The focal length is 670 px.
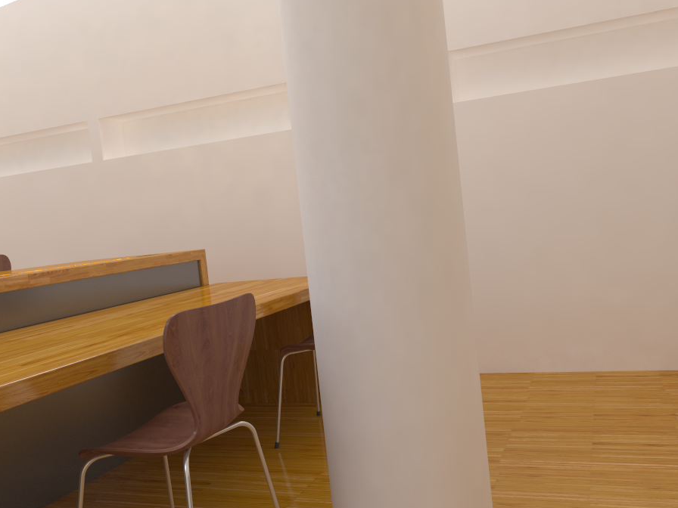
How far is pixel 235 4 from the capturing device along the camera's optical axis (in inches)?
148

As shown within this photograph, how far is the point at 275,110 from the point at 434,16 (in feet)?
7.99

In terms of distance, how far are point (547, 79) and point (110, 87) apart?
2580 millimetres

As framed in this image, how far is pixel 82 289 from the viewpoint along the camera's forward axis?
2.58 meters

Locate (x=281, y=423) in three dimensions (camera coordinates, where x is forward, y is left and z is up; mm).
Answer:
(2931, 251, -739)

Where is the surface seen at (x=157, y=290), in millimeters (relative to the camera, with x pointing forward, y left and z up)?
(2996, 808, -163)

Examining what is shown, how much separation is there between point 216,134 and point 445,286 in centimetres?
283

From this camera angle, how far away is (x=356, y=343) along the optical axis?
161cm

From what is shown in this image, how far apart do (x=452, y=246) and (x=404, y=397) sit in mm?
383

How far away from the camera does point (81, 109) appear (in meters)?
4.23

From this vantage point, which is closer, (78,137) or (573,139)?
(573,139)

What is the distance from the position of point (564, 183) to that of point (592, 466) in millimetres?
1519

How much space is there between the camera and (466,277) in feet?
5.56

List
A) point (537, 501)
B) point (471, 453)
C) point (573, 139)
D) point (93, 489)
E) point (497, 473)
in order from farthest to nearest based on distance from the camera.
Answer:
point (573, 139), point (93, 489), point (497, 473), point (537, 501), point (471, 453)

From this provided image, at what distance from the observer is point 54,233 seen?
14.4 ft

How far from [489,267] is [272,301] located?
1.43m

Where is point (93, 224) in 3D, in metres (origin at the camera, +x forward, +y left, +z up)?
(4.27, 1.55, 0.19)

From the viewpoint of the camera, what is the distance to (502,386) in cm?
313

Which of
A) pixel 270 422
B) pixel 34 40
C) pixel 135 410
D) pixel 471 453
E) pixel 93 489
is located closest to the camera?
pixel 471 453

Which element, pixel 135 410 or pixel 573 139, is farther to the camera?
pixel 573 139

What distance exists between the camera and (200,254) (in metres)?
3.31

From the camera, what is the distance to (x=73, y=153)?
4556 mm
